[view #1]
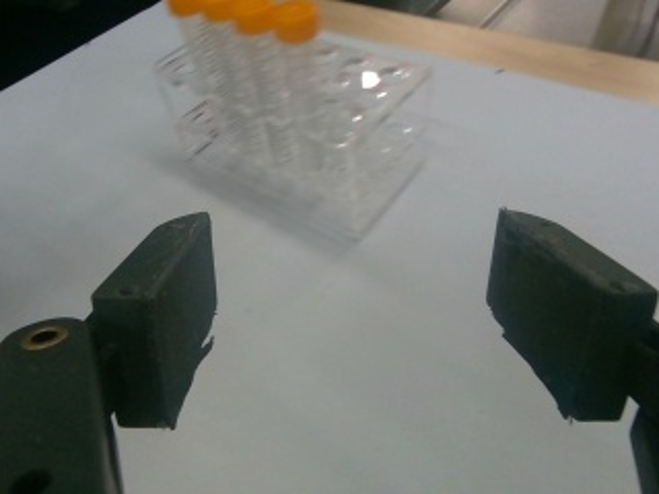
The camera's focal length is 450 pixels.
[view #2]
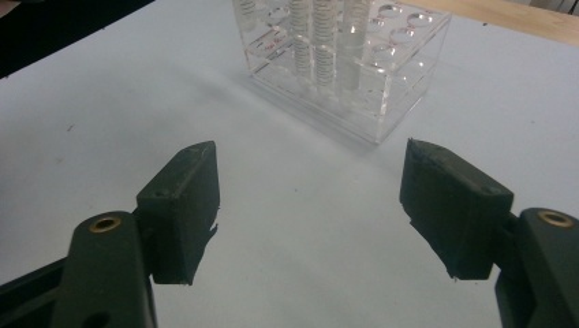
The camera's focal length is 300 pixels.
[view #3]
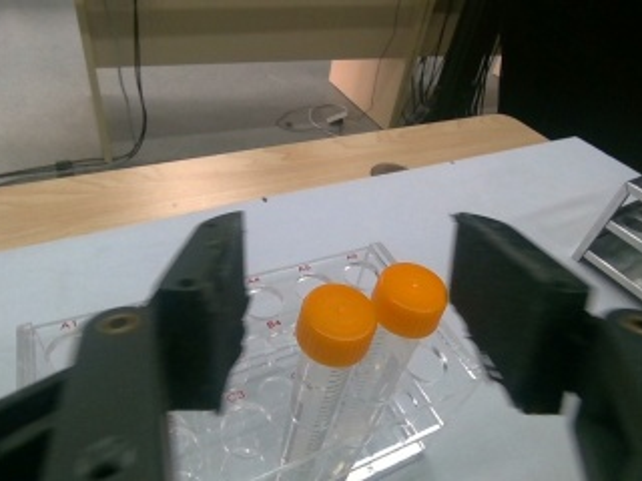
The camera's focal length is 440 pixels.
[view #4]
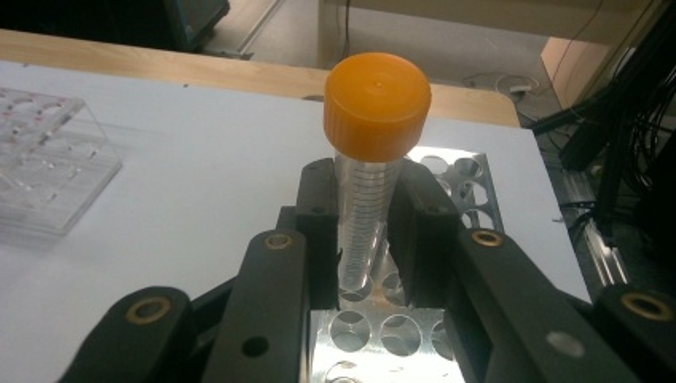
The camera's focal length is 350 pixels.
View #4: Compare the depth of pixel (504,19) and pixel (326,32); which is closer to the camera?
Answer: pixel (504,19)
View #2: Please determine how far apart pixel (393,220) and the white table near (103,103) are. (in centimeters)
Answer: 29.9
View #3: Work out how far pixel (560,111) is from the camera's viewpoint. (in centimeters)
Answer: 120.0
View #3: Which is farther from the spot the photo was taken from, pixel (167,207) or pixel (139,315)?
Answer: pixel (167,207)
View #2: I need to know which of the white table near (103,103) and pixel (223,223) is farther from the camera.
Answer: white table near (103,103)
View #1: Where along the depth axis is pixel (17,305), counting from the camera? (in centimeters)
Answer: 25.8
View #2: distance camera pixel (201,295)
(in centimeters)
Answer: 18.4
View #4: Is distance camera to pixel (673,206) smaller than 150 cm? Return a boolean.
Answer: True
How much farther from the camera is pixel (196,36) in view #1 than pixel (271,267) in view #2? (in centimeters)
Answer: 5.2
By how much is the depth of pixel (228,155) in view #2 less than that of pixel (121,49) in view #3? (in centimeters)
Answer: 98.3
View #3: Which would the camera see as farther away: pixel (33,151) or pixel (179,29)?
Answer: pixel (33,151)
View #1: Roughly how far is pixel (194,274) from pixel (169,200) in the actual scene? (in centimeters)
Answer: 23.3
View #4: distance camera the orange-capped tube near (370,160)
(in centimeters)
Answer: 6.4
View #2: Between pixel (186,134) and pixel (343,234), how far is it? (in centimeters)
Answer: 16.3
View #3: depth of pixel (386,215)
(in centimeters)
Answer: 35.1
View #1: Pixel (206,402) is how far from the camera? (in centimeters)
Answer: 21.3
